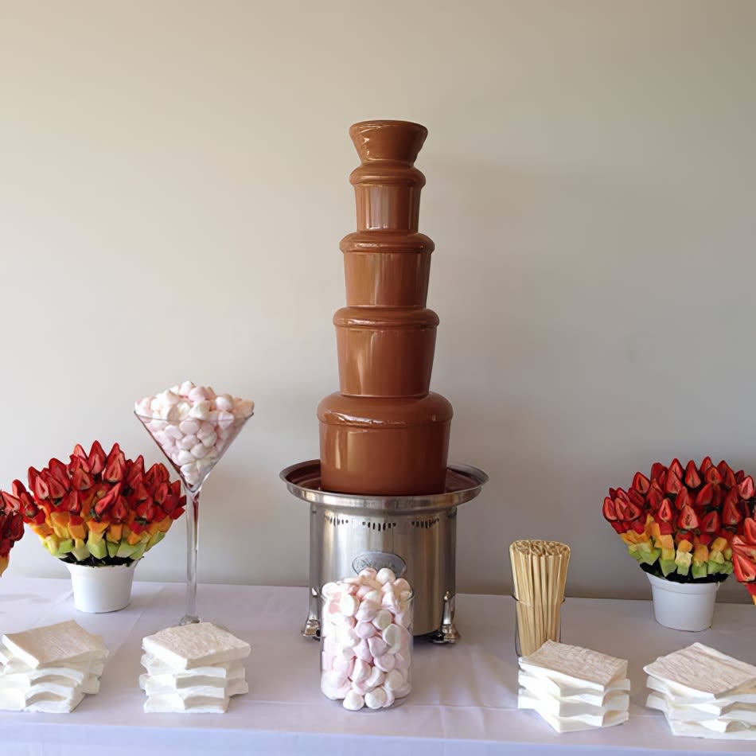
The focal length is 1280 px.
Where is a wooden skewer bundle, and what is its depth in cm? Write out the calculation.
Location: (538, 590)
Opposite edges: (535, 650), (540, 540)
Size in the image = √((540 - 535)² + (650 - 540)²) = 110 px
Actual size ≈ 21.5 cm
Distance from the camera = focal length · actual size / size in the image = 1280 · 21.5 / 110 = 250.2 cm
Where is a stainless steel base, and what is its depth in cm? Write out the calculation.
Location: (387, 542)
Opposite edges: (281, 477), (454, 563)
Size in the image = √((454 - 281)² + (563 - 477)²) = 193 px
Actual size ≈ 39.4 cm
Distance from the camera = focal length · actual size / size in the image = 1280 · 39.4 / 193 = 261.3 cm
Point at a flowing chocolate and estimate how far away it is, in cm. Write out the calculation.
Location: (384, 334)
Opposite edges: (384, 493), (387, 121)
Size in the image = √((387 - 384)² + (493 - 121)²) = 372 px
Actual size ≈ 76.7 cm
Distance from the camera = focal length · actual size / size in the image = 1280 · 76.7 / 372 = 263.9 cm
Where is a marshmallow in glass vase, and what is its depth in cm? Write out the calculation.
Location: (193, 450)
Opposite edges: (191, 621), (193, 385)
Size in the image = √((193 - 191)² + (621 - 385)²) = 236 px
Actual size ≈ 47.6 cm
Distance from the camera = focal length · actual size / size in the image = 1280 · 47.6 / 236 = 258.2 cm
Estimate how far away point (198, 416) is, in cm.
254.4
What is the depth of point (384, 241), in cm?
261.2
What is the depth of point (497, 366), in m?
3.015
